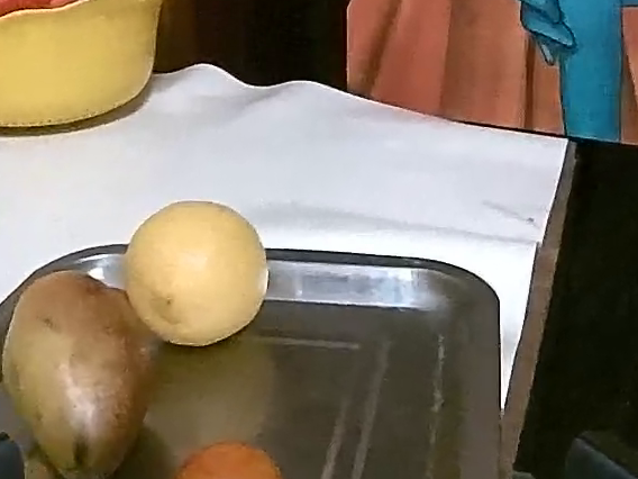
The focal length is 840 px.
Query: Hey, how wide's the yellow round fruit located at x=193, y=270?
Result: 5.4 cm
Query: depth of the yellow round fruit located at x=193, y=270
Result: 30.8 cm
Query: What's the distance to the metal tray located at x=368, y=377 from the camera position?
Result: 31.1 cm
